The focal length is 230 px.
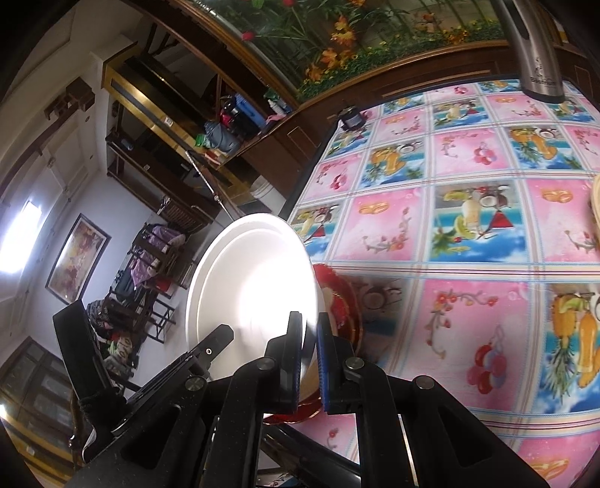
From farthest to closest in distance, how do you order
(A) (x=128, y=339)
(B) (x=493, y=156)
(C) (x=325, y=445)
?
1. (A) (x=128, y=339)
2. (B) (x=493, y=156)
3. (C) (x=325, y=445)

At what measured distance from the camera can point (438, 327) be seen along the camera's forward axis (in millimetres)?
198

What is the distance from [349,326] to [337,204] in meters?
0.25

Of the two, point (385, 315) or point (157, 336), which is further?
point (157, 336)

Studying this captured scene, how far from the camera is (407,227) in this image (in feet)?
0.95

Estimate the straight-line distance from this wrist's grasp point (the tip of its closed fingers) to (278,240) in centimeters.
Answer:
6.5

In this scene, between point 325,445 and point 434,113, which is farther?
point 434,113

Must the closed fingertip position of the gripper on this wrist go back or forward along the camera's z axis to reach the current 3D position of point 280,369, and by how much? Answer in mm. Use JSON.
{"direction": "back", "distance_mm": 53}

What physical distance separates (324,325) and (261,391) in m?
0.05

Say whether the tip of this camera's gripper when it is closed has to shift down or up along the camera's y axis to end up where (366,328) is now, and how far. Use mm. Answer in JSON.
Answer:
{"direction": "down", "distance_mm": 44}

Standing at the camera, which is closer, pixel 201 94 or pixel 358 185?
pixel 358 185

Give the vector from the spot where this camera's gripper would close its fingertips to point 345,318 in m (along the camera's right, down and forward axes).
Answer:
(0.040, 0.027, 0.110)

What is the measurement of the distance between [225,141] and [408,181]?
5.717 feet

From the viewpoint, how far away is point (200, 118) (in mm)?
1804

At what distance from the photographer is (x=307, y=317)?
11.3cm

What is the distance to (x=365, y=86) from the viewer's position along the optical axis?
3.318ft

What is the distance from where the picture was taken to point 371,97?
106.0 cm

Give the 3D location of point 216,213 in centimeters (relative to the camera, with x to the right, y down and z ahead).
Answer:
(-150.6, -76.3, 360.6)

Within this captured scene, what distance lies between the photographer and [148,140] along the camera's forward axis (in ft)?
9.94

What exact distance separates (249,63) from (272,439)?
1.73 meters

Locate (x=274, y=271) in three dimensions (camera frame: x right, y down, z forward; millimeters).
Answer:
(-25, 10, 181)

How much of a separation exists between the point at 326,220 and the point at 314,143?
1331mm

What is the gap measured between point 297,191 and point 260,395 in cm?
52.8

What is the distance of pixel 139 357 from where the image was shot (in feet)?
9.59

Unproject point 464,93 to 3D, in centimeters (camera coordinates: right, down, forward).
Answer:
(37.9, -39.5, 34.5)

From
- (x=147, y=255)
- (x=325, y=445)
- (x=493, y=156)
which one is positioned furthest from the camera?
(x=147, y=255)

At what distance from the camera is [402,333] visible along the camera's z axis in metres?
0.22
